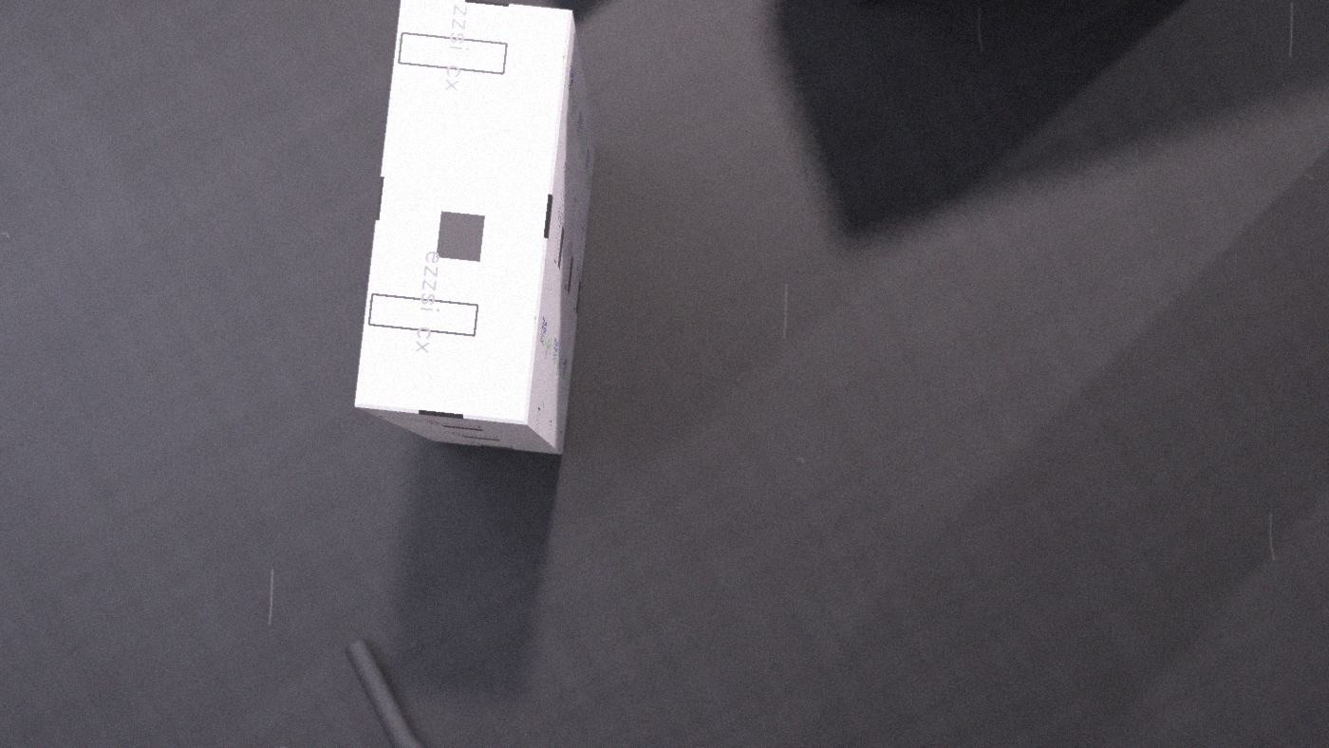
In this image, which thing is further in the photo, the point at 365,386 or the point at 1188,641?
the point at 1188,641

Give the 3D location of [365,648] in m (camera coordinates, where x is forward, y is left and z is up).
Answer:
(0.651, 0.081, -0.075)

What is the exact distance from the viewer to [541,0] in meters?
0.67

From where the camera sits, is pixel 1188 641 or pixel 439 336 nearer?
pixel 439 336

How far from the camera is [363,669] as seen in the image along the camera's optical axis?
25.60 inches

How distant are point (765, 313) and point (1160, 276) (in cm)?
11.0

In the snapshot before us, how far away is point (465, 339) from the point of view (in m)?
0.49

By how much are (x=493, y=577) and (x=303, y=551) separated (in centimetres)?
5.3

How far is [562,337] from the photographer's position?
59.6cm

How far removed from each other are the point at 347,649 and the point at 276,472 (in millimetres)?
53

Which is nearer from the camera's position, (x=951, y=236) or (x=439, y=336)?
(x=439, y=336)

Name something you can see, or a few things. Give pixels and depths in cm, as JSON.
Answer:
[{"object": "box", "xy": [479, 227], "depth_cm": 49.4}]

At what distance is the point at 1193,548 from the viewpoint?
659 millimetres

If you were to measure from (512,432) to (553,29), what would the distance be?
0.313 feet

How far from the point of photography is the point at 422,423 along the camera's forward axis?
0.55 m

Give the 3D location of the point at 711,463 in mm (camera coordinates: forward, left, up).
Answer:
(660, -13, -25)

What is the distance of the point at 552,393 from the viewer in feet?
1.89

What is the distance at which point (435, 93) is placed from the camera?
0.50m
